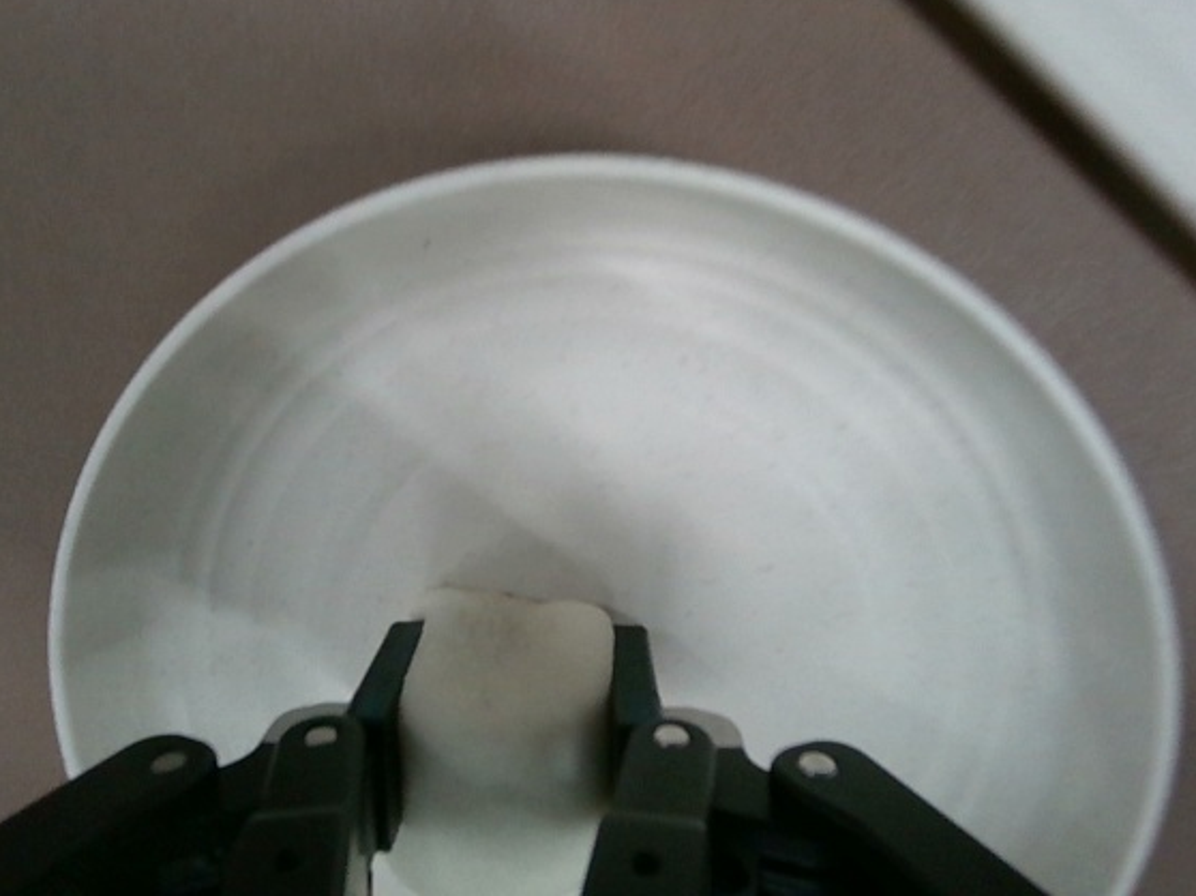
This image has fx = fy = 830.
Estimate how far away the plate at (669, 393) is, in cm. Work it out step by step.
Real span ~ 18.2 cm
Opposite edges: (101, 432), (1160, 565)
Apparent span = sqrt((1160 - 101)**2 + (565 - 432)**2) = 1067 px
Distance = focal length * real span / apparent span = 830 * 18.2 / 1067 = 14.2 cm
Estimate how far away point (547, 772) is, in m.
0.130
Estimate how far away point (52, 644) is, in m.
0.146
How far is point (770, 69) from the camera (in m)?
0.143
